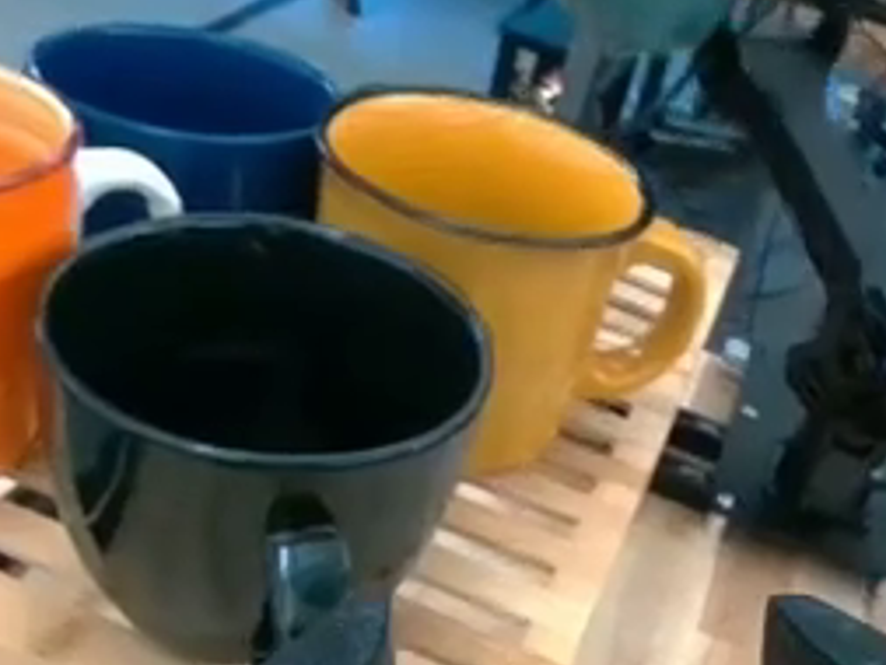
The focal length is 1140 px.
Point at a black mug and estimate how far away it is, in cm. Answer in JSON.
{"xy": [267, 425], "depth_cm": 32.3}
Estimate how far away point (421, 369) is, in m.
0.306
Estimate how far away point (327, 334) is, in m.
0.316
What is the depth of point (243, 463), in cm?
24.2
